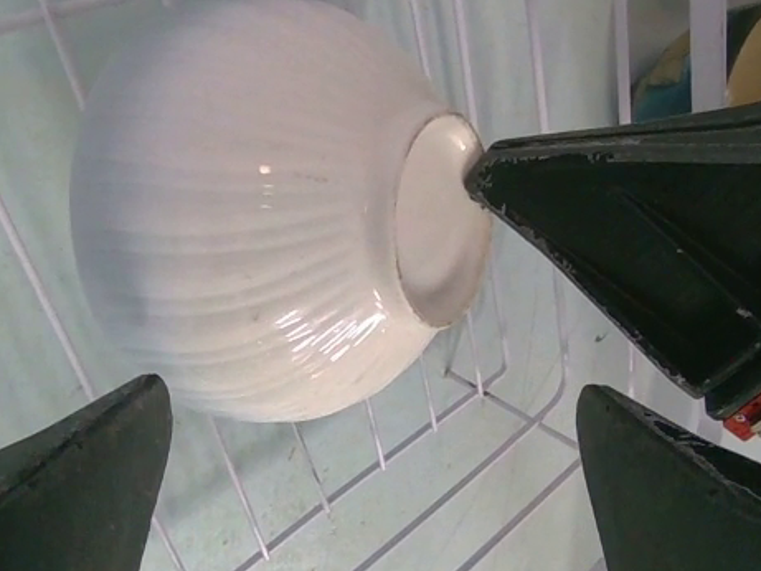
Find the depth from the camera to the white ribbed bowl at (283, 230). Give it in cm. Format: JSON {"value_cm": 14.9}
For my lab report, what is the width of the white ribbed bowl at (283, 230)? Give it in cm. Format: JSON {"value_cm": 9.6}
